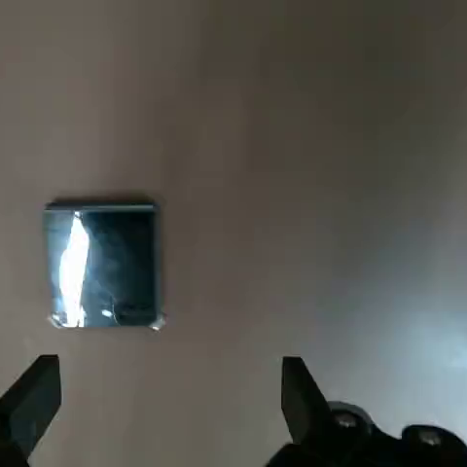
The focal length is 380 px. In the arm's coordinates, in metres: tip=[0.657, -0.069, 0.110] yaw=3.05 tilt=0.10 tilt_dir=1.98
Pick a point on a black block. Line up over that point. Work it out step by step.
Black block: at (102, 266)
Spot straight below the gripper: (176, 278)
Offset right in the image: about -0.049 m
Offset up in the image: about 0.013 m
Image right, in the arm's axes = (cos(yaw), sin(yaw)) = (cos(3.05), sin(3.05)) = (-0.996, 0.091)
Image up, in the arm's axes = (-sin(yaw), cos(yaw)) = (-0.091, -0.996)
Move = offset right * image right + offset up * image up = -0.049 * (-0.996, 0.091) + 0.013 * (-0.091, -0.996) = (0.048, -0.017) m
Target = tip + move = (0.657, -0.069) + (0.048, -0.017) = (0.705, -0.086) m
Distance to move = sqrt(0.048^2 + (-0.017)^2) = 0.051 m
Lined up to begin with (within 0.02 m)? 0.051 >= 0.02, so no
